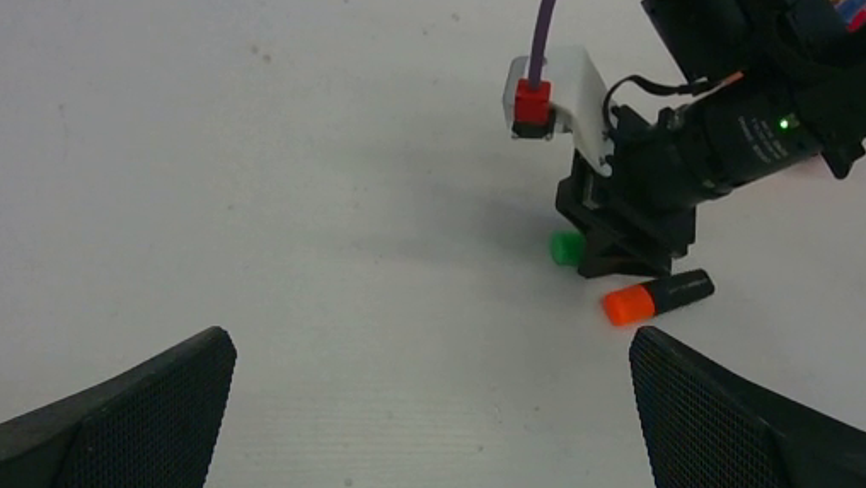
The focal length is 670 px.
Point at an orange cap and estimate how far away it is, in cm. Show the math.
Location: (629, 304)
Edge pixels: (606, 313), (651, 298)
Apparent size = sqrt((651 - 606)^2 + (313 - 298)^2) = 47 px
Physical size: about 3.6 cm
Distance = focal length * physical size / apparent size = 670 * 3.6 / 47 = 51.3 cm
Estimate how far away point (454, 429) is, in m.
0.417
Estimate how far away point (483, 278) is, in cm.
47.5
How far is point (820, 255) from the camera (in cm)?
61.5
